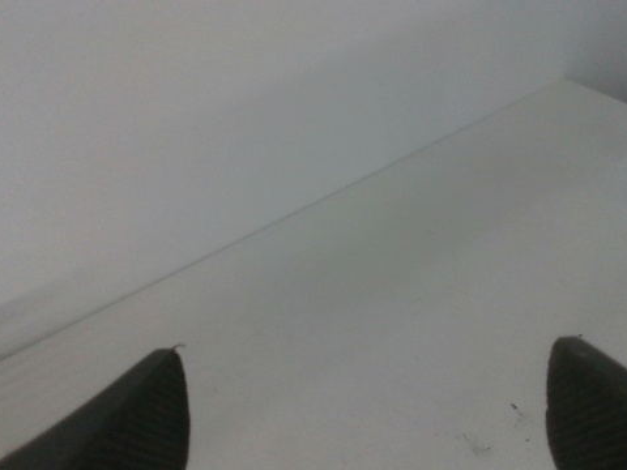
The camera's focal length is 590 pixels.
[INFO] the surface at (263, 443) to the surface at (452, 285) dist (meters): 0.244
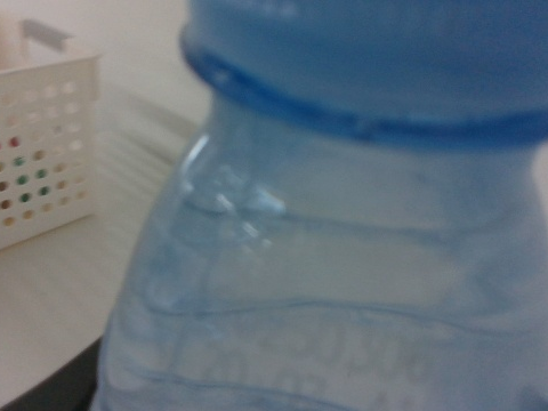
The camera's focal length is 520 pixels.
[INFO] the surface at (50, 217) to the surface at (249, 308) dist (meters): 0.249
